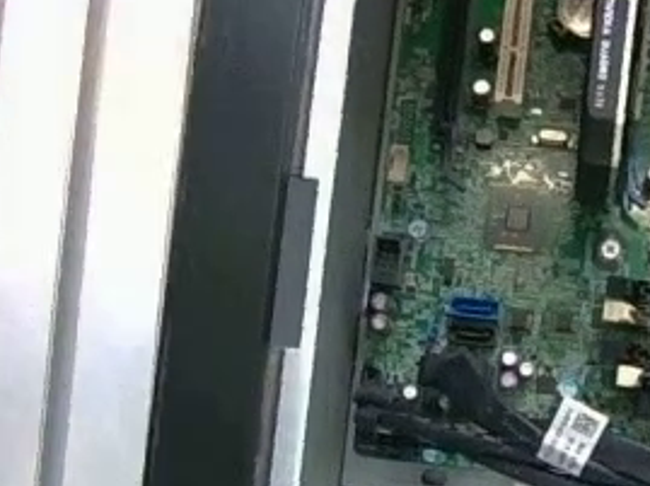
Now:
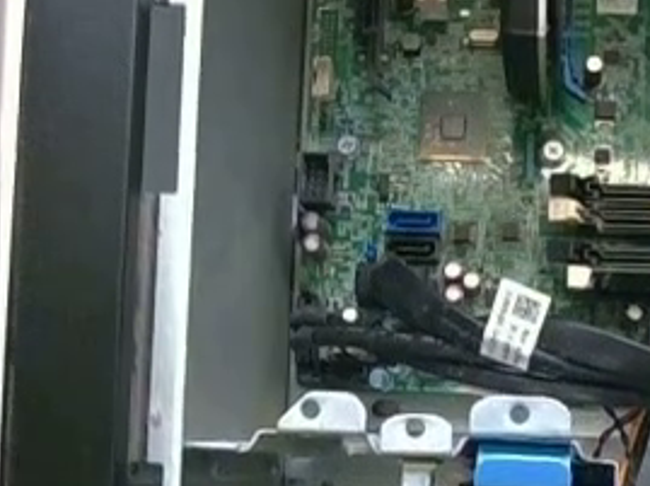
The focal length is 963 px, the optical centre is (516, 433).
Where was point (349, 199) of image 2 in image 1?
[415, 279]
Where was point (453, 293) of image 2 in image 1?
[507, 380]
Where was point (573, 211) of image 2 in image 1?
[627, 313]
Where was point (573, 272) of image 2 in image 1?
[623, 371]
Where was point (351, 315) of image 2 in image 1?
[411, 392]
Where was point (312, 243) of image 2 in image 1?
[379, 321]
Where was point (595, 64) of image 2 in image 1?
out of view
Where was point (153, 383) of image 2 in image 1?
out of view
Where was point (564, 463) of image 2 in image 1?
out of view
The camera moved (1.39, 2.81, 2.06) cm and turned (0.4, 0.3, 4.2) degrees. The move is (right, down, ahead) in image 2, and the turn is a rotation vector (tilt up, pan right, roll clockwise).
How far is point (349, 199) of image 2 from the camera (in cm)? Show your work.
Same point in image 1: (415, 279)
Lens distortion: small
With the camera's turn undone = (415, 279) rotated by (-0.4, -0.3, -4.2) degrees = (399, 294)
Shift in y = 294 − 199 = 95 px
Pixels from centre = 294 − 433 = -139 px
Depth = (focal length × move down − pixels from centre × move ahead) ÷ shift = (963 × 2.81 − (-139) × 2.06) ÷ 95 = (2706.03 − (-286.34)) ÷ 95 = 2992.37 ÷ 95 = 31.5 cm
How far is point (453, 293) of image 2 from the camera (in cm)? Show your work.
Same point in image 1: (507, 380)
Lens distortion: small
With the camera's turn undone = (507, 380) rotated by (-0.4, -0.3, -4.2) degrees = (498, 388)
Shift in y = 388 − 293 = 95 px
Pixels from centre = 388 − 433 = -45 px
Depth = (focal length × move down − pixels from centre × move ahead) ÷ shift = (963 × 2.81 − (-45) × 2.06) ÷ 95 = (2706.03 − (-92.7)) ÷ 95 = 2798.73 ÷ 95 = 29.5 cm
